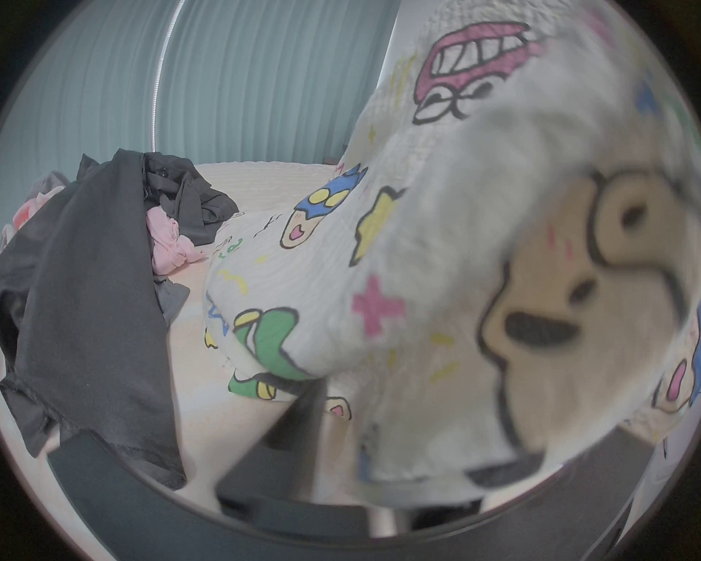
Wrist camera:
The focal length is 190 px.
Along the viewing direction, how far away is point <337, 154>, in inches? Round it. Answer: 62
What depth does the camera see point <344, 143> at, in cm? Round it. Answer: 152
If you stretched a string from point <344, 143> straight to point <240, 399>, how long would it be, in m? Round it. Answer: 1.96
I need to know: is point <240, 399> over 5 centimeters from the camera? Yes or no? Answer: yes
